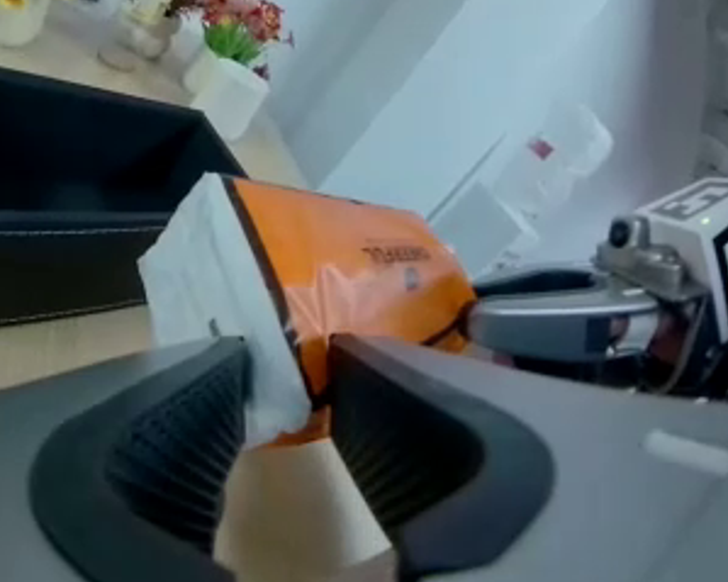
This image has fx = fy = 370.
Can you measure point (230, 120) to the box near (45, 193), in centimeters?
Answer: 28.3
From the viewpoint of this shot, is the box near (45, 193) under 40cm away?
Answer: Yes
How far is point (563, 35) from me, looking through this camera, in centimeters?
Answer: 91.8
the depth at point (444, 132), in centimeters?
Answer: 102.1
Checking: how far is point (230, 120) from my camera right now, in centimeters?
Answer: 42.7
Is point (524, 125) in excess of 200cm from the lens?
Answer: No
